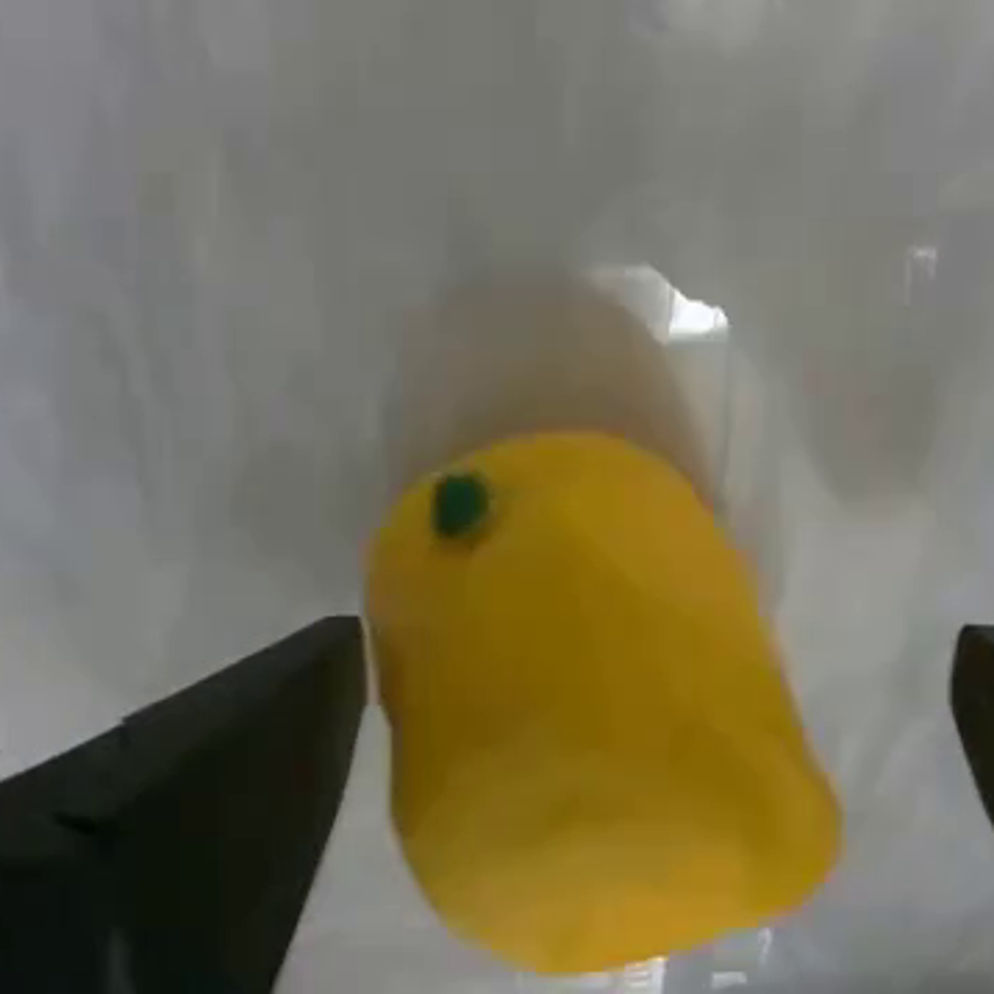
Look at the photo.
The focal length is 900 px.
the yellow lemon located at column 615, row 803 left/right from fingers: 7 mm left.
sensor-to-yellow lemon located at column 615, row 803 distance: 92 mm.
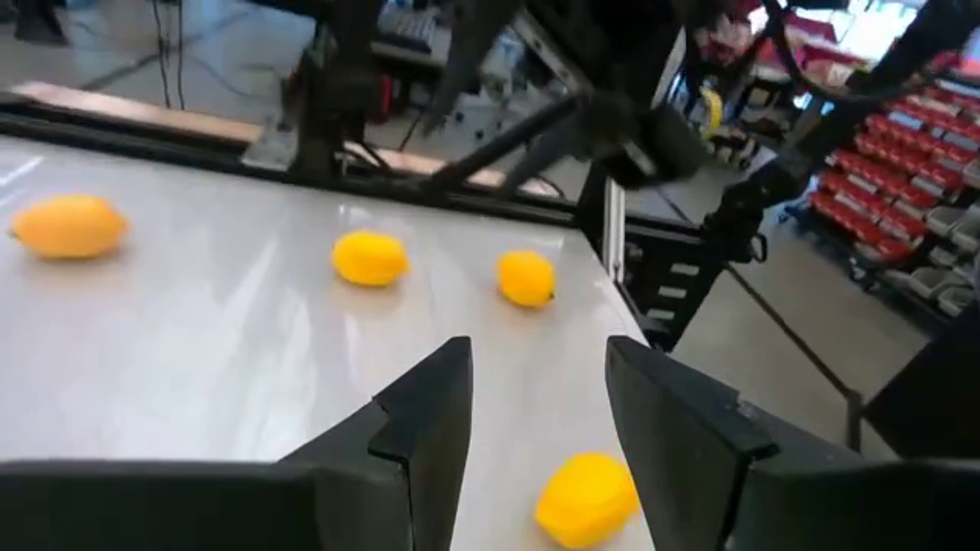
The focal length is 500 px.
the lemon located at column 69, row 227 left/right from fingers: 341 mm left.
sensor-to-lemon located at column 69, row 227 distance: 381 mm.
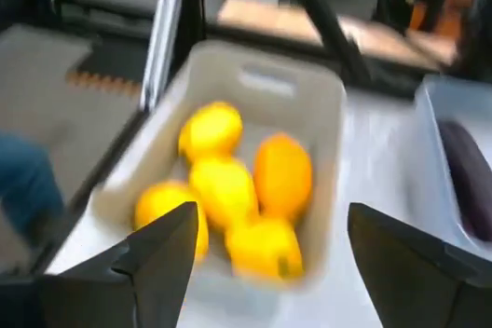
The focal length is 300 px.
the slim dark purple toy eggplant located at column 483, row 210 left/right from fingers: 177 mm right.
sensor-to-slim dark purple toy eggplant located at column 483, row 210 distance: 238 mm.
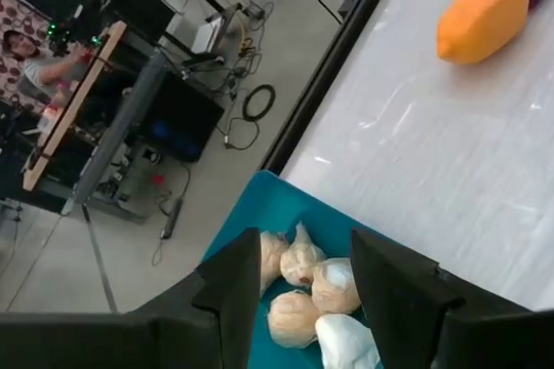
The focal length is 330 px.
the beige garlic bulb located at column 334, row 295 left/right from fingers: 34 mm right.
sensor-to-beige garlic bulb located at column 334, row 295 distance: 237 mm.
